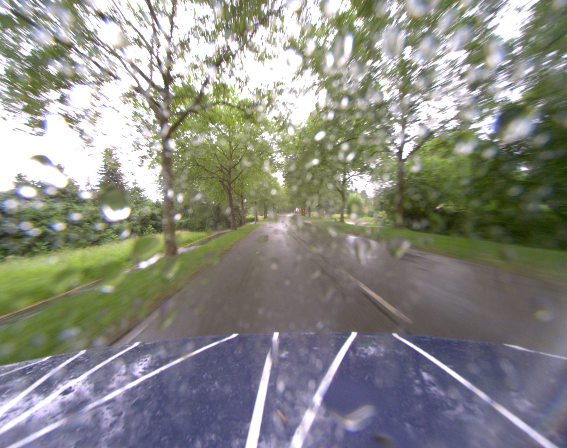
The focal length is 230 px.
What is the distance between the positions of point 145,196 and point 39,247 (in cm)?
2009

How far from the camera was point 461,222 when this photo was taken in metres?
19.8

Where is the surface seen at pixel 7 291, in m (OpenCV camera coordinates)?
(-11.19, 2.73, 9.12)

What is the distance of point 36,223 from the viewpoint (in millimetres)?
18689

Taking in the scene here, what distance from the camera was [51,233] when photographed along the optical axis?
1918cm

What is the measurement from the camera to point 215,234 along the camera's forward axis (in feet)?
122

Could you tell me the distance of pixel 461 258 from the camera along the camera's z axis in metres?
7.21

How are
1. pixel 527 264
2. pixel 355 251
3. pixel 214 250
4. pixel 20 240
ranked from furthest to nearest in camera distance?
pixel 20 240 > pixel 214 250 > pixel 355 251 > pixel 527 264

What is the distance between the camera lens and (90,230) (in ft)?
74.5

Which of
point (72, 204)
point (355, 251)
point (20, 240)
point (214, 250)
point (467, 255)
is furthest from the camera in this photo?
point (72, 204)

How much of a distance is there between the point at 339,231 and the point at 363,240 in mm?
4703

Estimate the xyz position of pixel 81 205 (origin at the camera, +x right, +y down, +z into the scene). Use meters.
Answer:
(-23.03, -2.12, 25.55)

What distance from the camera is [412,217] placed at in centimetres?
2552

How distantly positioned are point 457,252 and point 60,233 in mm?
29868

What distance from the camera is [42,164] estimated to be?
21919mm

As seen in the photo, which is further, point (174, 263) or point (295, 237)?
point (295, 237)

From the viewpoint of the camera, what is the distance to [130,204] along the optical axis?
104ft

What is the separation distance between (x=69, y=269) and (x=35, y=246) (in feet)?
39.1

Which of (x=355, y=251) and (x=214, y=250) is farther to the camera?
(x=214, y=250)

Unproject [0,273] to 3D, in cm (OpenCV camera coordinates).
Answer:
(-1435, 251, 1135)

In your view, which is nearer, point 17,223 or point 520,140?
point 520,140

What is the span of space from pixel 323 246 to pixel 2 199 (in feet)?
78.1

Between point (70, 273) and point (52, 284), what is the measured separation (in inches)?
73.1
